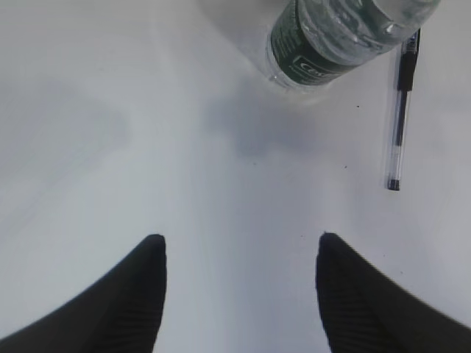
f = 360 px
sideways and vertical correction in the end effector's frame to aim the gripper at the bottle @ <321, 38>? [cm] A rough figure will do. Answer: 4 centimetres right, then 7 centimetres up.
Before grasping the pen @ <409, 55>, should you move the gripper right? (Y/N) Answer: Y.
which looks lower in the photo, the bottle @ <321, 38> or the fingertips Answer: The fingertips.
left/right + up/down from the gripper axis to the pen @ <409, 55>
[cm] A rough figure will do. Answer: 14 centimetres right, then 5 centimetres up.
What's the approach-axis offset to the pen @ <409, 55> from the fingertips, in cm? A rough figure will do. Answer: Roughly 22 centimetres.
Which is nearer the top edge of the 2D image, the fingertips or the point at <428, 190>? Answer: The point at <428, 190>.
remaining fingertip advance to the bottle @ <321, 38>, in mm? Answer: Roughly 104 millimetres.
